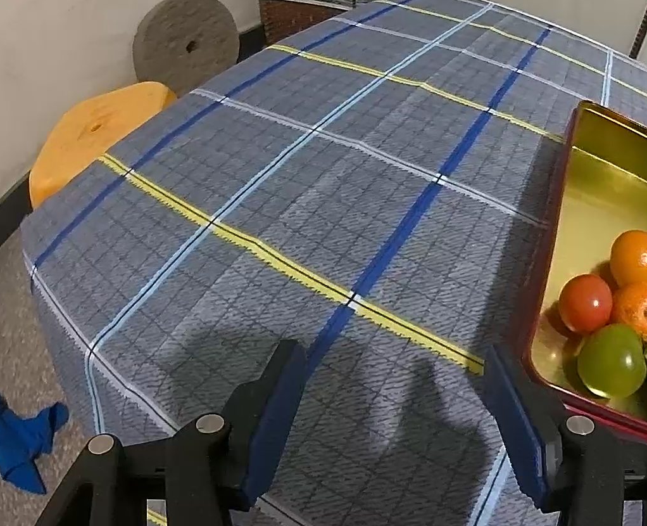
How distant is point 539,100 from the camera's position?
0.995ft

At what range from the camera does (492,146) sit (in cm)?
26.4

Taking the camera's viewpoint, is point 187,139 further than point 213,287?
Yes

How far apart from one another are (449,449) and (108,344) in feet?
0.593

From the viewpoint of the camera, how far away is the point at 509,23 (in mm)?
427

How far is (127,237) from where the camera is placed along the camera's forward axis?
0.233m

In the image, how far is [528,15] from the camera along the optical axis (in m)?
0.458

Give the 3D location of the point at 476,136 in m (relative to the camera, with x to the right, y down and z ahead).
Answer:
(0.116, -0.098, 0.271)

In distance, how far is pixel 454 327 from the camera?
0.184 meters

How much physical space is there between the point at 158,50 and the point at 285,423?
1.484 meters

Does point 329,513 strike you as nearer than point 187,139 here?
Yes

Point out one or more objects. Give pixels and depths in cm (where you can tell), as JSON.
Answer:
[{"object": "blue plaid cloth", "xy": [297, 198], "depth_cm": 24.0}, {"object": "blue rag", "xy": [25, 438]}, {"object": "grey stone wheel", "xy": [186, 36], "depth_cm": 123.0}, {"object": "orange stool", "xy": [94, 134], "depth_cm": 59.3}]

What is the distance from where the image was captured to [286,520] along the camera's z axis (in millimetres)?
136

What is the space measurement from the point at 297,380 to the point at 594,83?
45.4cm

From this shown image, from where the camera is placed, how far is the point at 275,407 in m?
0.090

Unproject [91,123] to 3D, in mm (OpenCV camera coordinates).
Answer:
(-456, -251, 615)

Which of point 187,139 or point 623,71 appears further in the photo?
point 623,71

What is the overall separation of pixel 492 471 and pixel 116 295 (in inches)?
8.60
